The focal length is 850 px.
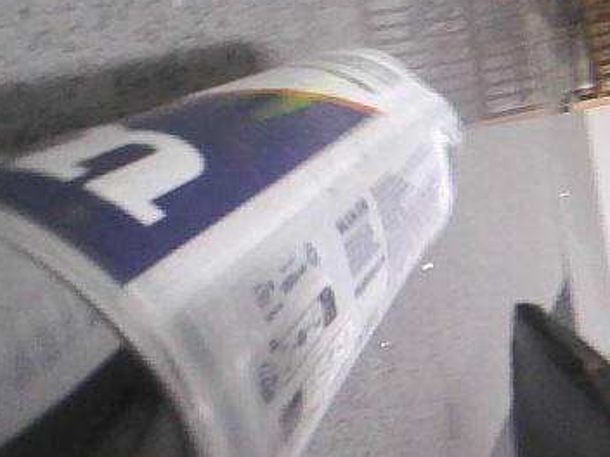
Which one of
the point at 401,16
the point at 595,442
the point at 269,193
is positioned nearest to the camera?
the point at 595,442

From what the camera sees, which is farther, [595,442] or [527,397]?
[527,397]

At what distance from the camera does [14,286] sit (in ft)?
0.454

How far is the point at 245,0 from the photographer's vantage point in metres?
0.303

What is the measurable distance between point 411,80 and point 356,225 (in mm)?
95

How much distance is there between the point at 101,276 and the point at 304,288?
4.3 cm

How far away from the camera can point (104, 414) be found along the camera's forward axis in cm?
9.2

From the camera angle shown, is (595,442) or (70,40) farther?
(70,40)

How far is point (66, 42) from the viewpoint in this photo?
216 millimetres

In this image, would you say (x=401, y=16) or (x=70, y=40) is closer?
(x=70, y=40)

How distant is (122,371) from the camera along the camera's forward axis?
10.3 cm

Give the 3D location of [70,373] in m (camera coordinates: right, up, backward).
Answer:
(-0.039, -0.024, -0.146)

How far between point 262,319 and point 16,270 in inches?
1.59

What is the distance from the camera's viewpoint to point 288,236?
0.466 feet

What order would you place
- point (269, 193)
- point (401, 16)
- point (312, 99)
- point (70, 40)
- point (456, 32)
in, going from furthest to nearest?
1. point (456, 32)
2. point (401, 16)
3. point (70, 40)
4. point (312, 99)
5. point (269, 193)

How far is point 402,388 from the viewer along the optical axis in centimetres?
39.8

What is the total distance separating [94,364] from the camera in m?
0.112

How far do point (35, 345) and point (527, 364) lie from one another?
80mm

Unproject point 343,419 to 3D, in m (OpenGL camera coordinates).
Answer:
(0.015, -0.074, -0.333)

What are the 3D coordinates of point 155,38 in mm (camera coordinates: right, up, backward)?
(-44, 56, -251)

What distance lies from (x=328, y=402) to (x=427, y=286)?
0.292 m

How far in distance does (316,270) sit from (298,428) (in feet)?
0.086

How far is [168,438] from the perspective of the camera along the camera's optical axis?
0.101 m
